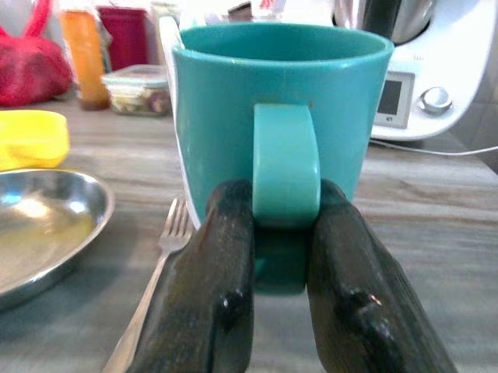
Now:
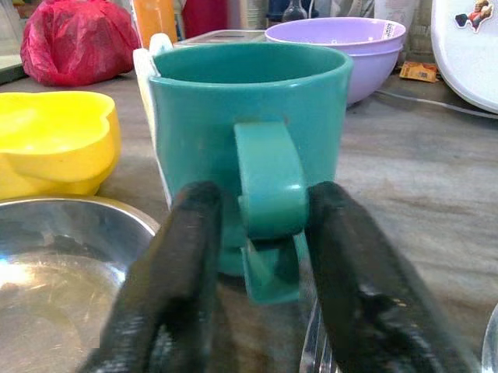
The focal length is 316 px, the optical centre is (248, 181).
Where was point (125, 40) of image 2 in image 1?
[59, 69]
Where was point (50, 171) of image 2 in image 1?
[34, 153]
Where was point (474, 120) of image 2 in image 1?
hidden
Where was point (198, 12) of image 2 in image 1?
[120, 49]
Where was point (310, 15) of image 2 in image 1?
hidden
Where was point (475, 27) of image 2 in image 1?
hidden
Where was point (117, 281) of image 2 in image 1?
[78, 208]
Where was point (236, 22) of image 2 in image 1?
[153, 57]
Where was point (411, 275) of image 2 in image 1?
on the gripper
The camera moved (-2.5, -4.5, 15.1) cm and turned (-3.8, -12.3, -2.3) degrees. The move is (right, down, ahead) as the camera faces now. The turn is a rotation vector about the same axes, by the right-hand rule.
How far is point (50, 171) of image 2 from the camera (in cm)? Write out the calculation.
In image 1: (34, 153)
Lens distortion: small
Corrected for the turn = (34, 153) rotated by (3.8, 12.3, 2.3) degrees = (122, 129)
Shift in x = 122 - 50 = 72 px
Pixels from centre = 122 - 248 = -126 px
Depth = (focal length · move right - pixels from centre · move ahead) / shift = (316 · (-2.5) - (-126) · 15.1) / 72 = (-790 - (-1902.6)) / 72 = 1112.6 / 72 = 15.5 cm
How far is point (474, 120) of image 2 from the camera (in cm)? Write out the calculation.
In image 1: hidden, so can't triangulate
Estimated depth ≈ 29.1 cm
